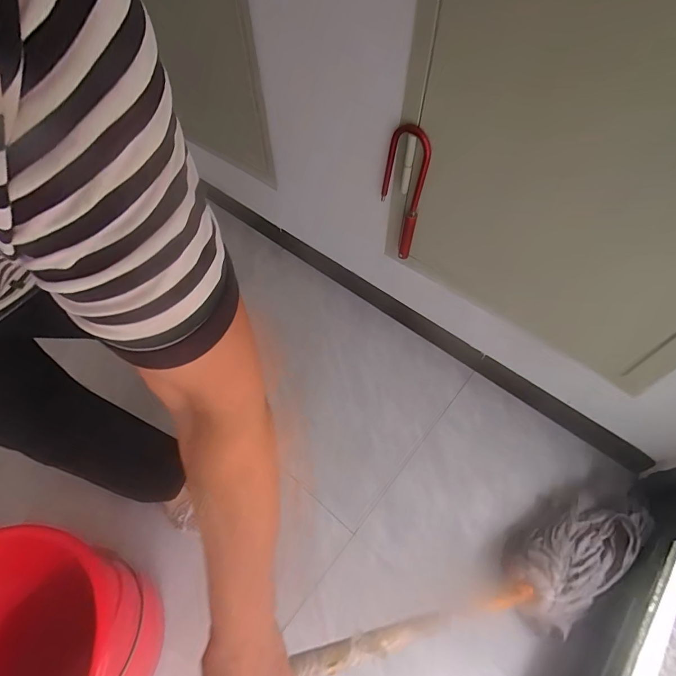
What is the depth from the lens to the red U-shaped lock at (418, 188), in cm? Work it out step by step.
Edges: (421, 128), (398, 255)
Actual size across the line of sight ≈ 29.8 cm
Apparent size = sqrt((421 - 398)^2 + (255 - 128)^2) = 129 px
Focal length ≈ 390 px
Distance = focal length * actual size / apparent size = 390 * 29.8 / 129 = 90.1 cm
